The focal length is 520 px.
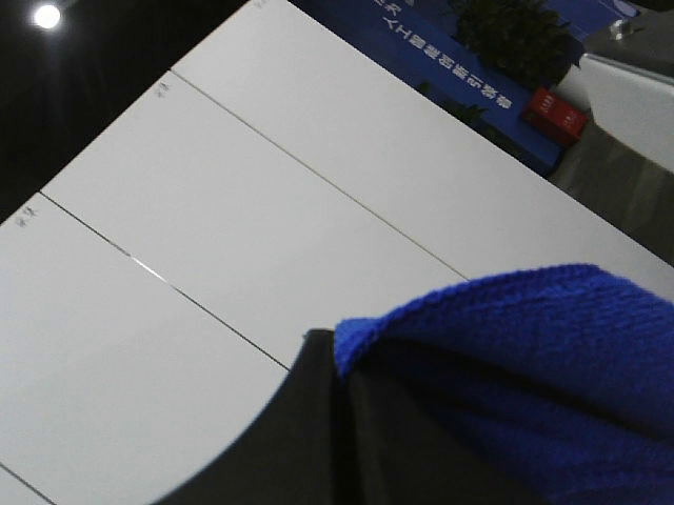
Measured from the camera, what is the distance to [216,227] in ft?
3.619

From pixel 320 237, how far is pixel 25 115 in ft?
8.125

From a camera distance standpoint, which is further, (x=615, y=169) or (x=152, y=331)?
(x=615, y=169)

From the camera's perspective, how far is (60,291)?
979 millimetres

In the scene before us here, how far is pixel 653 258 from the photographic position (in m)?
1.359

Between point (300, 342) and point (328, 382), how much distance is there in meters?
0.996

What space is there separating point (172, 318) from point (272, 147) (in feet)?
1.455

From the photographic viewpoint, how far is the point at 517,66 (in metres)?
4.060

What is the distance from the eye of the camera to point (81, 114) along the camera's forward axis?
330.7 cm

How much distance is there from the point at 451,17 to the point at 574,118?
1.283 meters

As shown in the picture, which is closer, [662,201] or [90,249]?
[90,249]

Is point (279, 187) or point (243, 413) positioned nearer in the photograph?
point (243, 413)

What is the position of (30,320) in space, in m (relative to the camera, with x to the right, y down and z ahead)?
(-0.550, 0.164, 0.947)

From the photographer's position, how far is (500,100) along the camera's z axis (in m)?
4.180

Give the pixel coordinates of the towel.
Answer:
[528,358]

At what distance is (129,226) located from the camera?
1059mm

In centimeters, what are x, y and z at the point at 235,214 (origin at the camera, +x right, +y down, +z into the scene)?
(-21.6, -3.3, 112.4)

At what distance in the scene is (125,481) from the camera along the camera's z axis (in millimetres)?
902
